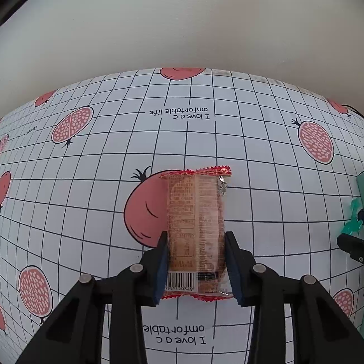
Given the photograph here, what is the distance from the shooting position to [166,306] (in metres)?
0.10

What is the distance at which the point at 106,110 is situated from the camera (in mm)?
193

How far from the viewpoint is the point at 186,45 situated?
24.4 centimetres

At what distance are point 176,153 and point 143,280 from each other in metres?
0.12

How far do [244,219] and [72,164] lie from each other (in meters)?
0.18

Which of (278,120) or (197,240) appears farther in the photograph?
(278,120)

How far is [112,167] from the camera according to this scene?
157mm

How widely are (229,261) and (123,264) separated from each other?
0.08 metres

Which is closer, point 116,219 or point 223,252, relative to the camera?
point 223,252

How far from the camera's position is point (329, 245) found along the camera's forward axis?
0.11 m

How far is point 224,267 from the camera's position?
9.3cm

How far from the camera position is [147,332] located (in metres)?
0.09

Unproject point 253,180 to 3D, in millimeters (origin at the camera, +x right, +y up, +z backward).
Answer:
(64, 2, -144)

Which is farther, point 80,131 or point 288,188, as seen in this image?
point 80,131

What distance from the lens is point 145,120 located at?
179 millimetres

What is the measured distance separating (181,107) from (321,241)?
205mm

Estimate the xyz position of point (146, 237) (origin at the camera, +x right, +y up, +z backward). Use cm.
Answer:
(-2.8, -4.3, -12.8)

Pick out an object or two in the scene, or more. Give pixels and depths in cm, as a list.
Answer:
- pomegranate-print tablecloth (85, 195): 14.6 cm
- orange snack packet (195, 224): 10.5 cm
